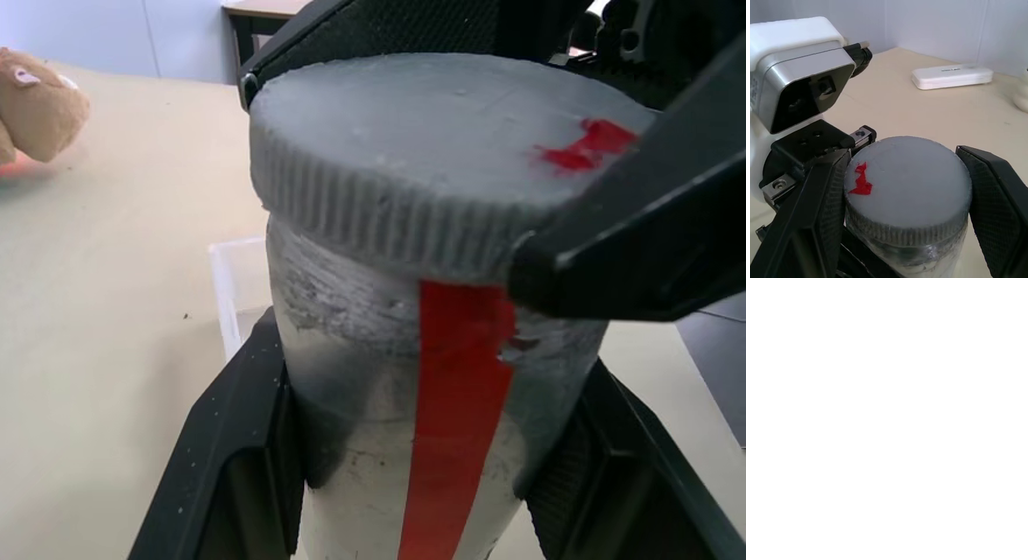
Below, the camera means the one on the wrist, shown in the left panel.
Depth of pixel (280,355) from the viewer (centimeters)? 6.9
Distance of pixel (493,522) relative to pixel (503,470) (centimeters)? 1.5
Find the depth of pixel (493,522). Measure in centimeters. 7.1
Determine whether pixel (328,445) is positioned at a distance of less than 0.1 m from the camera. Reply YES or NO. YES
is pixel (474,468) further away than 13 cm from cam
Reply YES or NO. NO
